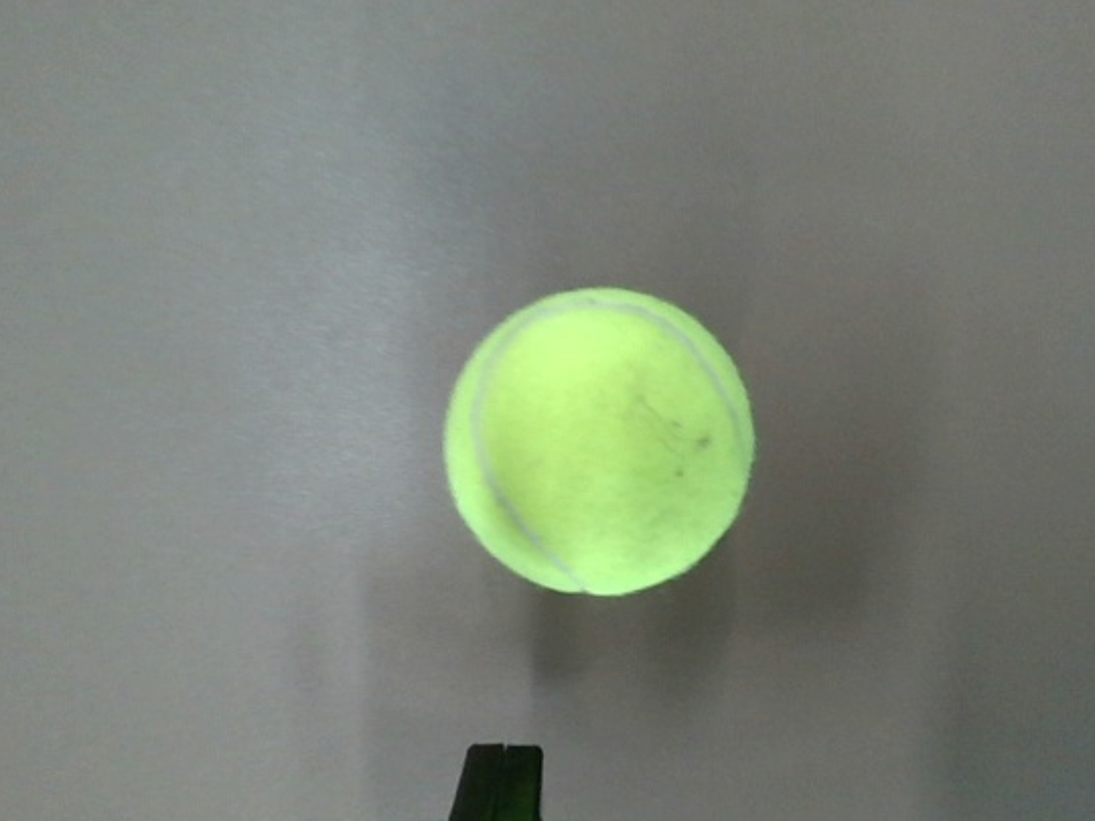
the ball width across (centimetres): 7
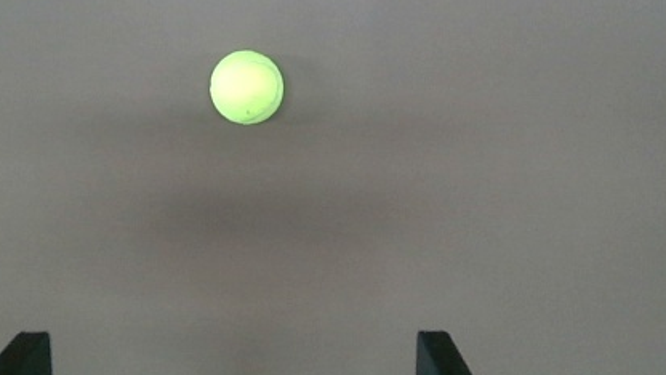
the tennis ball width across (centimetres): 6
